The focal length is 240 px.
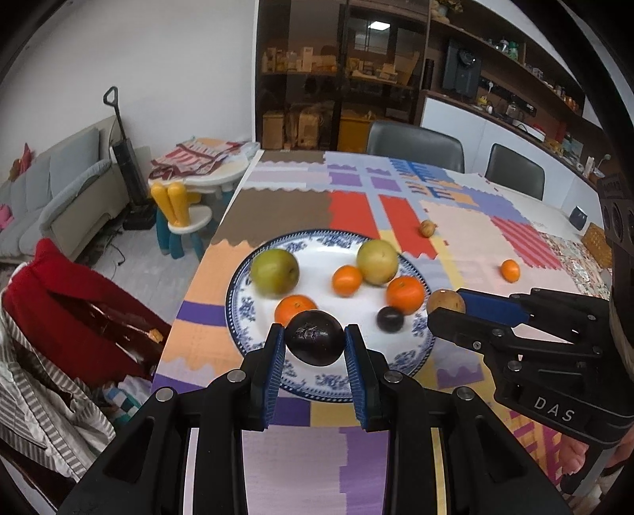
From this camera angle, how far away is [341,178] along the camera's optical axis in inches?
19.13

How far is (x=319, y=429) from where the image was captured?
161 millimetres

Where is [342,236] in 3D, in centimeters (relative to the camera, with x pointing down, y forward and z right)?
(-4.3, 31.5, 3.6)

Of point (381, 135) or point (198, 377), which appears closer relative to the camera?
point (198, 377)

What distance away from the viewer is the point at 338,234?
317 mm

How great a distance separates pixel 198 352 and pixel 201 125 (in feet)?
5.38

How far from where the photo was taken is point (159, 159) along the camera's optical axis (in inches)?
42.95

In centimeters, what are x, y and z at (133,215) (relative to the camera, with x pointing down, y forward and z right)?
(-42.7, 149.9, -142.5)

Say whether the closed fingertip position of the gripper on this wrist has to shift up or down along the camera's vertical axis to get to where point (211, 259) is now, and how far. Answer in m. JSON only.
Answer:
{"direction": "up", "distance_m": 0.047}

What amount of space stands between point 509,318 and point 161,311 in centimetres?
131.2

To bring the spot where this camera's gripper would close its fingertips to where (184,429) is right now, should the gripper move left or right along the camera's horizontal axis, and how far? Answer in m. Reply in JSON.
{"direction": "left", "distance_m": 0.043}

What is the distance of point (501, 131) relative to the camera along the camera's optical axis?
2.945 feet

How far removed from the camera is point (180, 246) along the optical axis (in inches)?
50.16

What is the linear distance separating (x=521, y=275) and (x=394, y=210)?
262mm

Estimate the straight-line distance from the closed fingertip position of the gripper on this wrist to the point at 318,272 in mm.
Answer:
150

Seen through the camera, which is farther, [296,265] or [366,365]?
[296,265]

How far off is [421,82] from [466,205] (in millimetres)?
949

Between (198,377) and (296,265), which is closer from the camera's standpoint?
(198,377)

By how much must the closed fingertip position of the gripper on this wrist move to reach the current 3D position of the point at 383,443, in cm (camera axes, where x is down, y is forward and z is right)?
(10.4, 2.2, 5.5)

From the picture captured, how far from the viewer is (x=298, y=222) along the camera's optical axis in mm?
354

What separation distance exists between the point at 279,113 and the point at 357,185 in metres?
0.99

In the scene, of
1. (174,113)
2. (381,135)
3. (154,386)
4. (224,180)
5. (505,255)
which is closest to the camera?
(154,386)

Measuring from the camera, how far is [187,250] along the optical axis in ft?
4.48

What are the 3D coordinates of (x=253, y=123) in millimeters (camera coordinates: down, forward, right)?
(-753, 1071, -316)

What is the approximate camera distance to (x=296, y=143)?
1.25 metres

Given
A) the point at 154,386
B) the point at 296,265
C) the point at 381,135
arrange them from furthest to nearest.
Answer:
the point at 381,135, the point at 296,265, the point at 154,386

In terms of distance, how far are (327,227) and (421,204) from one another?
22.2 cm
